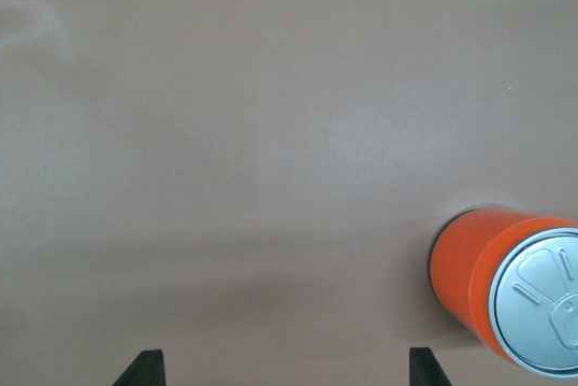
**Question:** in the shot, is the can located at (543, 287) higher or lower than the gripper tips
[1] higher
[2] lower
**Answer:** [1]

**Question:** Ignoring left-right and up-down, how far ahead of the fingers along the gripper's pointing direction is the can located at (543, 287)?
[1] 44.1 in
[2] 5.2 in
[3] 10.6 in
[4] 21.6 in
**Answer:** [3]

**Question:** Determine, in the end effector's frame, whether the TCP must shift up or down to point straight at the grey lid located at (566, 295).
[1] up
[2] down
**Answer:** [2]

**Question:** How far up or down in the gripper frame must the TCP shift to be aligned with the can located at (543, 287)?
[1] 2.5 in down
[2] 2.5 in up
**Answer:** [1]

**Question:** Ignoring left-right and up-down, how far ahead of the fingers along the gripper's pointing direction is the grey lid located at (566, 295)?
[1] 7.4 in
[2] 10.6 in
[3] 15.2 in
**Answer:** [2]

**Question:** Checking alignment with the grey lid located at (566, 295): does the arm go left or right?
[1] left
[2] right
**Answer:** [2]

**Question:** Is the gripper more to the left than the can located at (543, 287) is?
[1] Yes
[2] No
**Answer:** [1]

